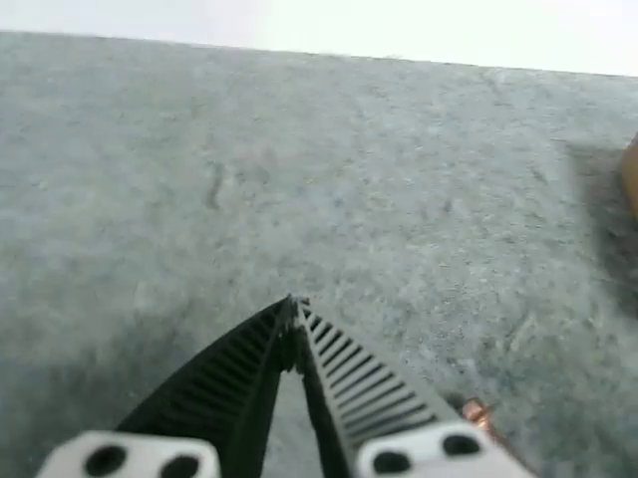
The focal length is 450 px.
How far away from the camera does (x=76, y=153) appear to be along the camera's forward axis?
11.86 inches

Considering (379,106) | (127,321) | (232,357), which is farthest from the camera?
(379,106)

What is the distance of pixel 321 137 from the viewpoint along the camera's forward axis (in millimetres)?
326

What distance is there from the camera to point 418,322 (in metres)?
0.221

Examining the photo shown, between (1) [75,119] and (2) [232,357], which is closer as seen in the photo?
(2) [232,357]

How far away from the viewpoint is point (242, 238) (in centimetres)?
25.4

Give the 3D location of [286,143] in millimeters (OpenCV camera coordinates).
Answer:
(-23, -68, 318)

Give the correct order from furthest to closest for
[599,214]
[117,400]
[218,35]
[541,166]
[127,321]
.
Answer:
1. [218,35]
2. [541,166]
3. [599,214]
4. [127,321]
5. [117,400]

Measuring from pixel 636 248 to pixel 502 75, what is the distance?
207 mm

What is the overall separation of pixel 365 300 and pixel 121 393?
0.390 feet

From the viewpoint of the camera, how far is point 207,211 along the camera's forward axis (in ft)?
0.881

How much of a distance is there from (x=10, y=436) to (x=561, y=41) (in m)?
0.474

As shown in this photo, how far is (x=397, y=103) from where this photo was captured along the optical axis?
0.363 metres

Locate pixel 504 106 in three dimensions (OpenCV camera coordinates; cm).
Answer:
(15.0, -10.9, 36.6)

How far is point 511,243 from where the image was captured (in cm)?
26.1

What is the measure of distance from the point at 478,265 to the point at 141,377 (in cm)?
17.9

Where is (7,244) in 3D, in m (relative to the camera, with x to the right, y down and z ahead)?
(-0.170, 0.002, 0.245)

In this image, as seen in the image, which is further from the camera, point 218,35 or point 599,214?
point 218,35

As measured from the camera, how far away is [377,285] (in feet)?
0.775

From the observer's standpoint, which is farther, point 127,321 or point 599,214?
point 599,214

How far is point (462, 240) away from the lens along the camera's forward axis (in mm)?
261

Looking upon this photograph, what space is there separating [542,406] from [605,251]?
115mm

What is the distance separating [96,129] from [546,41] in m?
0.379
